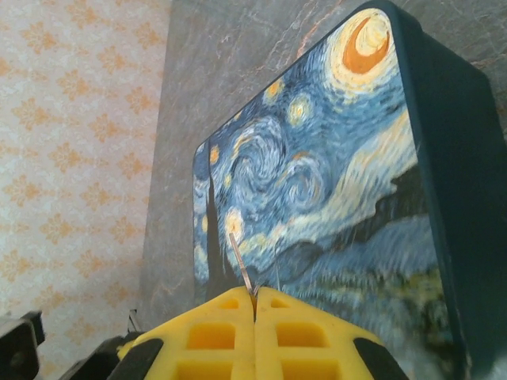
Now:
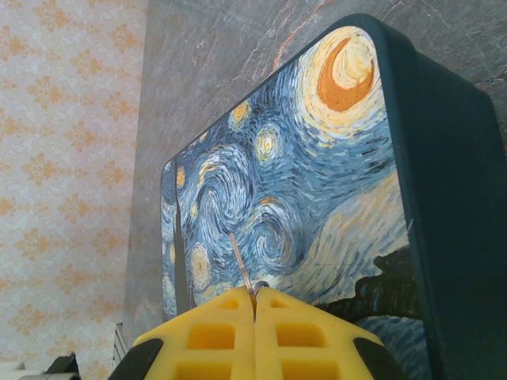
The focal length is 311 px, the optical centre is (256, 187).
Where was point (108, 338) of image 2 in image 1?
[122, 323]
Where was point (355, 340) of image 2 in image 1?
on the gripper
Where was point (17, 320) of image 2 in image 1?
[39, 300]
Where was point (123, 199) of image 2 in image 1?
[141, 189]
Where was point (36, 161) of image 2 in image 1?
[62, 150]
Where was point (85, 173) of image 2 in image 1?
[107, 163]
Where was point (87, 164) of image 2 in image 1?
[108, 154]
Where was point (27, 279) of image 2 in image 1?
[49, 262]
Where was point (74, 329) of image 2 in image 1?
[90, 312]
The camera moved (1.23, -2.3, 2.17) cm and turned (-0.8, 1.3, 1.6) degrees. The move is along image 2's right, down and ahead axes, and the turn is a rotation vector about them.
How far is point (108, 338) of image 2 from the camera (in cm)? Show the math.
Same point in image 1: (122, 323)
Lens distortion: small
Corrected for the turn = (122, 323) rotated by (0.8, -1.3, -1.6) degrees = (118, 323)
Parallax in y = 323 - 338 = -15 px
Pixels from centre = 323 - 187 = 136 px
Depth = (focal length · move down - pixels from centre · move ahead) / parallax = (311 · (-2.3) - 136 · 2.17) / (-15) = (-715.3 - 295.12) / (-15) = -1010.42 / (-15) = 67.4 cm
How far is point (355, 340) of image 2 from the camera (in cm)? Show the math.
Same point in image 1: it moves with the camera, so can't triangulate
Depth ≈ 6.3 cm
